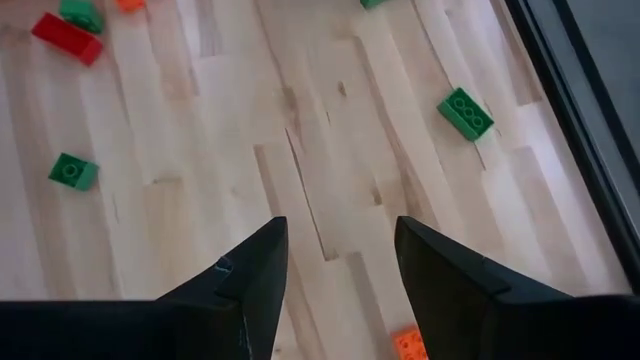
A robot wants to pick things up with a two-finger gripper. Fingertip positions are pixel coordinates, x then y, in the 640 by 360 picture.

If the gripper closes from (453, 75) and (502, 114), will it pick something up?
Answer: No

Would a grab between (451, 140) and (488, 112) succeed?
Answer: Yes

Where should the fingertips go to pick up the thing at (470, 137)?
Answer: [[440, 93], [489, 133]]

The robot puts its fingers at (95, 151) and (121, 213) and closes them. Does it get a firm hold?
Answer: No

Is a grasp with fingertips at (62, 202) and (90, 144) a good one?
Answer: Yes

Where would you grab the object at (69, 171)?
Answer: [[64, 144], [95, 203]]

